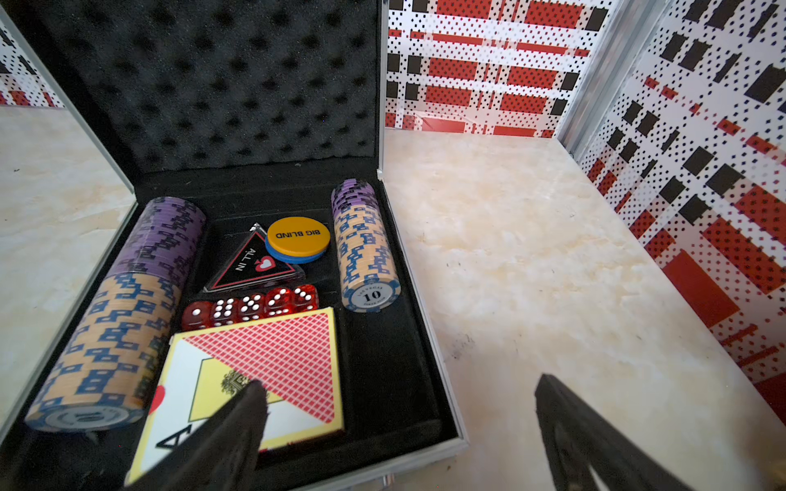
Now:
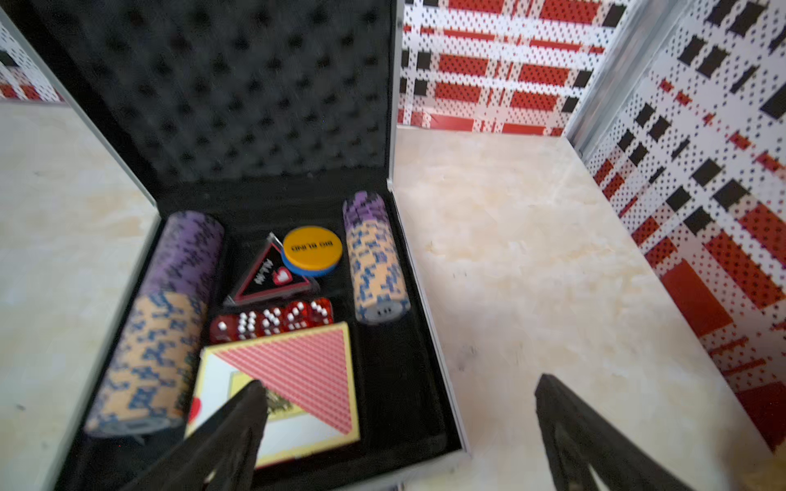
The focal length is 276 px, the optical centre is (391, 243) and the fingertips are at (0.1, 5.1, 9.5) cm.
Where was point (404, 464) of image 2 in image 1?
[394, 454]
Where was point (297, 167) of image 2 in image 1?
[284, 155]
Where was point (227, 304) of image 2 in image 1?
[204, 291]
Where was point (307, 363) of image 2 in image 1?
[287, 349]
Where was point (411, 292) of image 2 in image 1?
[402, 277]
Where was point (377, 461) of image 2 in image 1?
[363, 451]
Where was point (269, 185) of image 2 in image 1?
[254, 173]
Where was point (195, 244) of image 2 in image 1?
[171, 227]
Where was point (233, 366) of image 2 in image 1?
[205, 353]
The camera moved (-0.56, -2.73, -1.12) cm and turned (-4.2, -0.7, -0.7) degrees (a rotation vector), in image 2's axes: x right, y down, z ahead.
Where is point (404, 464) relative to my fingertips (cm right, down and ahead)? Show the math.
Same point in image 1: (394, 454)
Lens distortion: small, but non-square pixels can throw off triangulation
Estimated depth ≈ 14.6 cm
Right of the camera ≈ 0.7 cm
Down from the camera ≈ 10.9 cm
Offset = (right, down, depth) - fingertips = (0.7, 10.9, 14.6) - (0.1, 5.1, 9.5) = (0.6, 5.8, 5.1) cm
Between the fingers? no
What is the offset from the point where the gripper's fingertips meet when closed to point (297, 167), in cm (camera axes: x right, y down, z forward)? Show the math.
Same point in image 1: (284, 155)
Lens distortion: small
Corrected for the turn = (284, 155) rotated by (4.2, 0.7, 0.7) degrees = (286, 131)
Shift in y = 131 - 167 = -36 px
Pixels from centre = 131 - 243 = -112 px
Depth = (focal length · move down - pixels from centre · move ahead) / shift = (276 · (-2.73) - (-112) · (-1.12)) / (-36) = (-753.48 - 125.44) / (-36) = -878.92 / (-36) = 24.4 cm
Right of the camera ≈ -8.4 cm
Down from the camera ≈ -6.3 cm
Offset = (right, down, depth) - fingertips = (-8.4, -6.3, 24.4) - (0.1, 5.1, 9.5) = (-8.5, -11.4, 14.9) cm
Between the fingers? no
